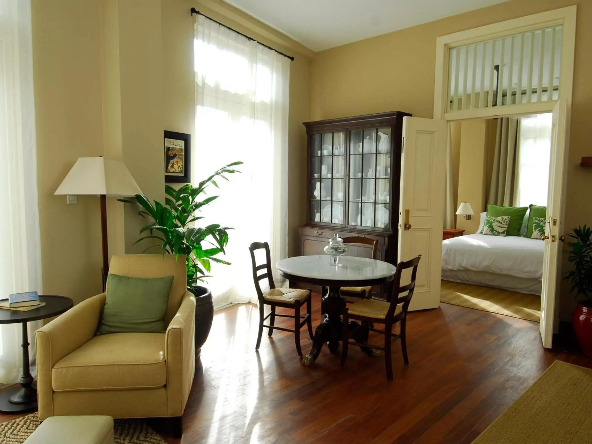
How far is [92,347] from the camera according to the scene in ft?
7.51

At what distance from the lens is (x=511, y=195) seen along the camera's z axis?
7538mm

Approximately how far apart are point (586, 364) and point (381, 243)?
6.99 ft

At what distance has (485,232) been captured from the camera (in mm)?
6828

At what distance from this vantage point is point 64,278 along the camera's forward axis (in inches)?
121

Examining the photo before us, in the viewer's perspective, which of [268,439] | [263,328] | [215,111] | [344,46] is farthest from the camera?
[344,46]

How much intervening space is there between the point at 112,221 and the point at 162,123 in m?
0.97

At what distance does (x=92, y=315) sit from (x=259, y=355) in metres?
1.33

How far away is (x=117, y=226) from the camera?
3.30 metres

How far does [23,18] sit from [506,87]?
717 cm

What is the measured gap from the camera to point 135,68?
3.31 metres

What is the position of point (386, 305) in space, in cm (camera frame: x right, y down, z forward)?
(70, 64, 317)

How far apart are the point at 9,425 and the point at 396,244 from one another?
3733mm

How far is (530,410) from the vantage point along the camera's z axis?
2587 millimetres

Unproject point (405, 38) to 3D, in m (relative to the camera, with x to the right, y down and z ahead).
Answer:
(1.31, -2.20, 4.94)

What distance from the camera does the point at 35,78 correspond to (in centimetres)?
285

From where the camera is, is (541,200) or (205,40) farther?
(541,200)

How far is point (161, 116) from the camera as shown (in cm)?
358

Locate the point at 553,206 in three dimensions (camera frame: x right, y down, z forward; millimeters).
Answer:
(2182, -130, 3490)

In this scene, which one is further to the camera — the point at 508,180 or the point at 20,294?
the point at 508,180

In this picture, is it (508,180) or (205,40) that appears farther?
(508,180)

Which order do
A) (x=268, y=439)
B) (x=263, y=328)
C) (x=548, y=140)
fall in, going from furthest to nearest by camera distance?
(x=548, y=140)
(x=263, y=328)
(x=268, y=439)

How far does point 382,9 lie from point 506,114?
1.72 m
